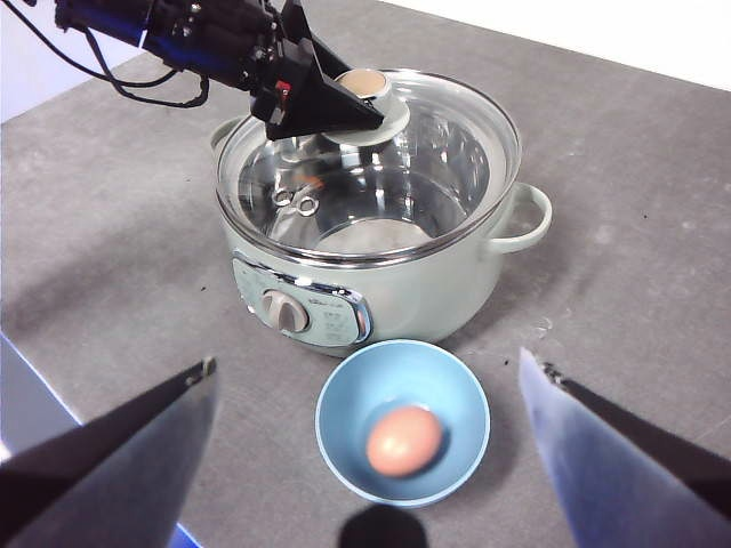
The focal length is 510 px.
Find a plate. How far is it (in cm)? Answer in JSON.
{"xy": [343, 401], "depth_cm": 38.5}
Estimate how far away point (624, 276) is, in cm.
48.9
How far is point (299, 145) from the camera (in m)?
0.466
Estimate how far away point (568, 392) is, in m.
0.111
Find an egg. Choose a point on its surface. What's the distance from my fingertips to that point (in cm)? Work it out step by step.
Where the fingertips would meet: pixel (374, 371), depth ~ 13.4 cm
Egg: pixel (404, 440), depth ~ 35.7 cm
Ahead = object depth - fingertip depth = 35.7 - 13.4 = 22.3 cm
Right of the fingertips ~ 2.1 cm
Down from the fingertips ~ 9.0 cm
Total distance = sqrt(ahead**2 + right**2 + down**2) = sqrt(22.3**2 + 2.1**2 + 9.0**2) = 24.1 cm
